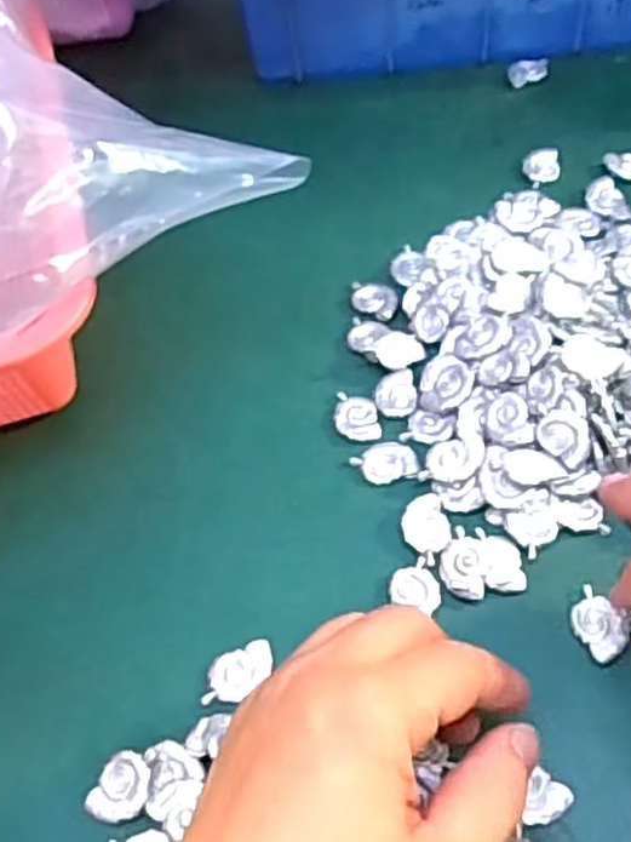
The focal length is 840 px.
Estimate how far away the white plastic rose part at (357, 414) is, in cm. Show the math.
Edges: (331, 417), (378, 417)
Physical span ≈ 2.0 cm
Span in pixels = 378 - 331 = 47 px
Distance from the camera = focal length · physical span / span in pixels = 840 · 2.0 / 47 = 35.7 cm
